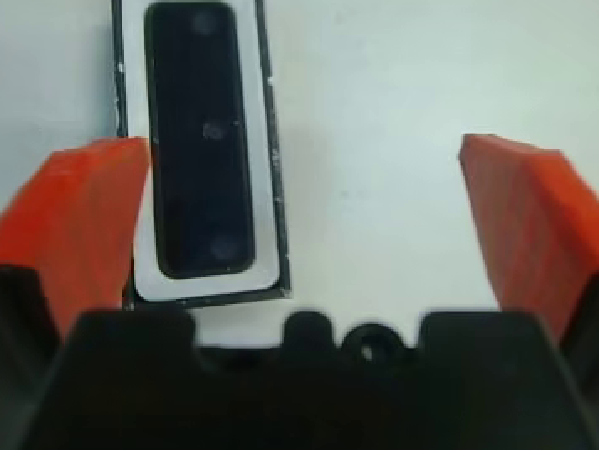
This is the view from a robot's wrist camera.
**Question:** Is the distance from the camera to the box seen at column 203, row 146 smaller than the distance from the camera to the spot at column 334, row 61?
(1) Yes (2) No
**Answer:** 1

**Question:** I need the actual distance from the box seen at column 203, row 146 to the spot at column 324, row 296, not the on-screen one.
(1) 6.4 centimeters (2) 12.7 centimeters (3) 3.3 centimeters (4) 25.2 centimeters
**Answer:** 1

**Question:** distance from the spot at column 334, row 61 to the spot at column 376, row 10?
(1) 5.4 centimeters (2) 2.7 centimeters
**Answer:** 2

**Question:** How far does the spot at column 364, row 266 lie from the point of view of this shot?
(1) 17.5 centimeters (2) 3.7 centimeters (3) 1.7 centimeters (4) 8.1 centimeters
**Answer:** 1

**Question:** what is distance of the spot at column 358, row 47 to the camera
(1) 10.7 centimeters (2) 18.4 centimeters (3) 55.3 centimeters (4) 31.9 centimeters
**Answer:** 2

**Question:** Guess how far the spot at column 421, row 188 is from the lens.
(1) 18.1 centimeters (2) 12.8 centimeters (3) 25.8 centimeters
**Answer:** 1

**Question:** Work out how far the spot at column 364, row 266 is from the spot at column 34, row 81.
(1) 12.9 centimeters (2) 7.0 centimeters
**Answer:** 1

